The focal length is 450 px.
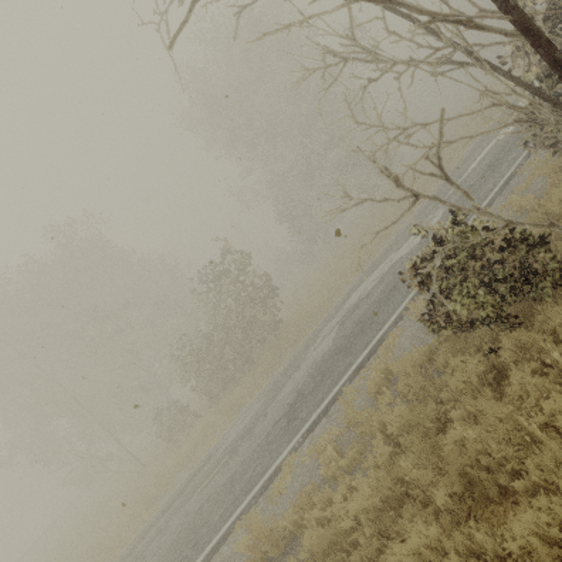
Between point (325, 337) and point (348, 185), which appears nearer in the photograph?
point (325, 337)

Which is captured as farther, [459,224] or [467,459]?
[459,224]

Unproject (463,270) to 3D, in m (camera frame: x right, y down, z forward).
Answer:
(2.63, -0.17, 6.48)

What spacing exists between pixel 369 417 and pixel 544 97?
575cm

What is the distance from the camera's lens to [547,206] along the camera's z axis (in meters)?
8.42

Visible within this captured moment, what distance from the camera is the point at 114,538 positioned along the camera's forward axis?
18.7 meters

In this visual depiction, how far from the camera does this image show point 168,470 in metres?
20.6

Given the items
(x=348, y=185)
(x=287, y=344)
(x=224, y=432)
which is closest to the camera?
(x=224, y=432)

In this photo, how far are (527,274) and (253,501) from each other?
736 centimetres

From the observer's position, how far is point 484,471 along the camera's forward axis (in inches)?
200

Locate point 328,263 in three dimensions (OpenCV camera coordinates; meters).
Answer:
(3.17, -1.27, 30.01)

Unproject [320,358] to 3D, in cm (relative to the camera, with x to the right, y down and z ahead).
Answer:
(119, 228, 1393)

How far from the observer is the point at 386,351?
10.6m

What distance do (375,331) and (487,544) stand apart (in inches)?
290

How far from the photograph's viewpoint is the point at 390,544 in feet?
18.1

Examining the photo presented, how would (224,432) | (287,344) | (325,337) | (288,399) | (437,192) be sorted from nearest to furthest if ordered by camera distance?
(288,399) < (325,337) < (224,432) < (437,192) < (287,344)

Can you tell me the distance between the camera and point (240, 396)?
19520 millimetres

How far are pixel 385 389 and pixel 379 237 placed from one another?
1478 cm

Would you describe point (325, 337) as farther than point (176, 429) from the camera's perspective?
No

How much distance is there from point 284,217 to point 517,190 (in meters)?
21.7
